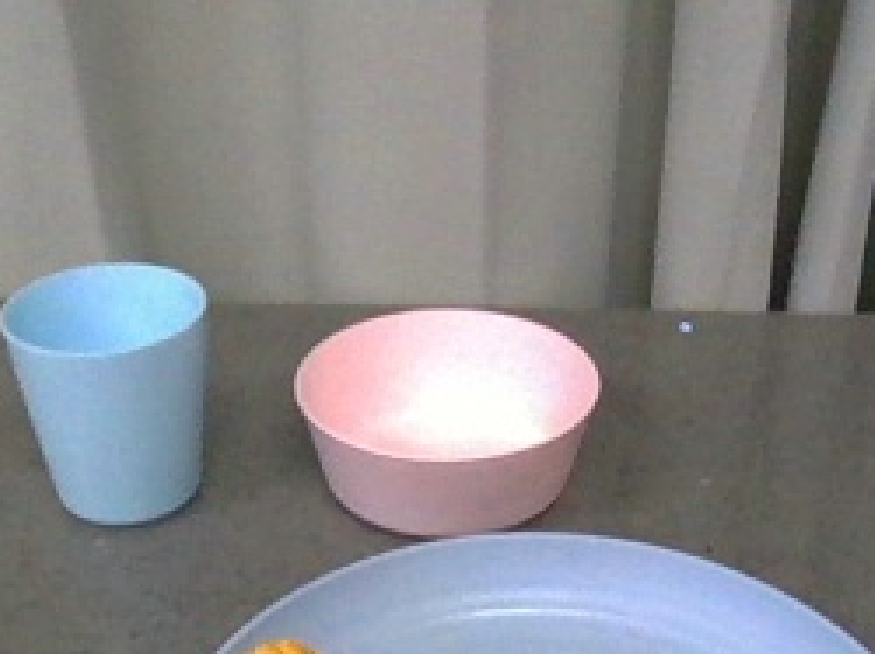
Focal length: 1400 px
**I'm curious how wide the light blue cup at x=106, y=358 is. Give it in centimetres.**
around 6.5 cm

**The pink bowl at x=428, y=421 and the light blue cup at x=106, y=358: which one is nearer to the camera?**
the light blue cup

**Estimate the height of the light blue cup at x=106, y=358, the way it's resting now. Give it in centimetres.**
around 8.2 cm

